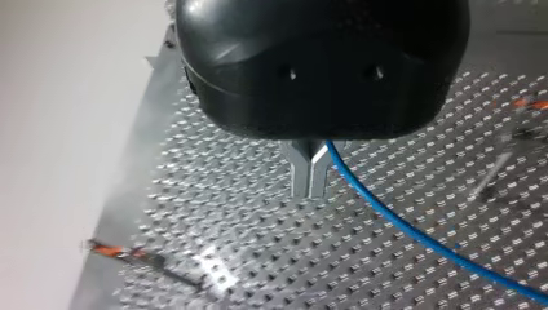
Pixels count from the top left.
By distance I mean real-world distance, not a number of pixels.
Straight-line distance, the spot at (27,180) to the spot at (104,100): 0.142 m.
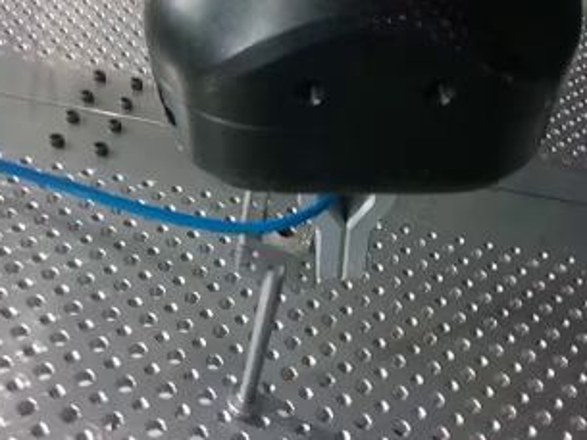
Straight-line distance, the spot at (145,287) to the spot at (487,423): 0.200 m.
